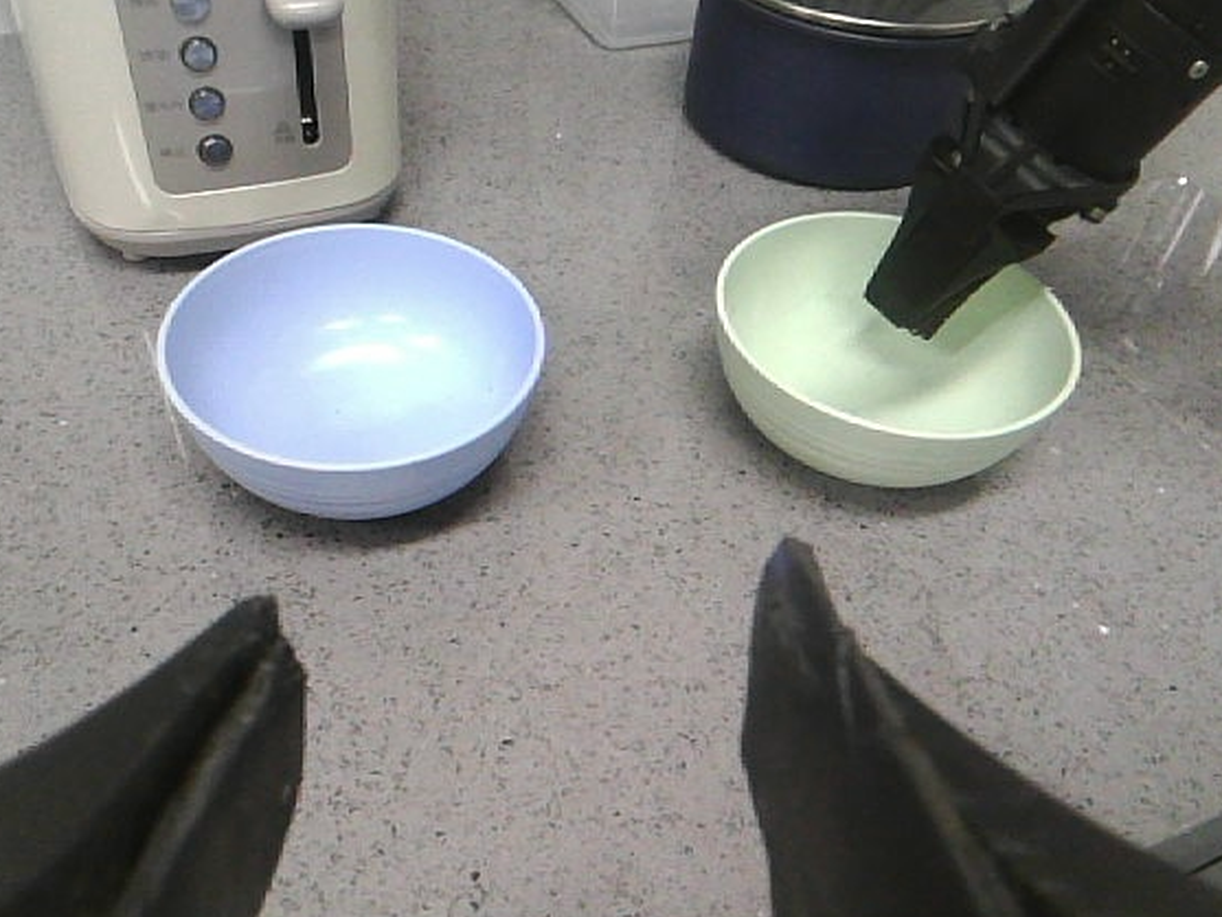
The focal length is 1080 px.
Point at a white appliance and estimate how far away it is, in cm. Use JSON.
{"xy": [222, 112], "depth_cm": 43.7}
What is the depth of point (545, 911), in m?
0.30
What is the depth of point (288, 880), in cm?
30.0
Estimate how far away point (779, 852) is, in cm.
10.8
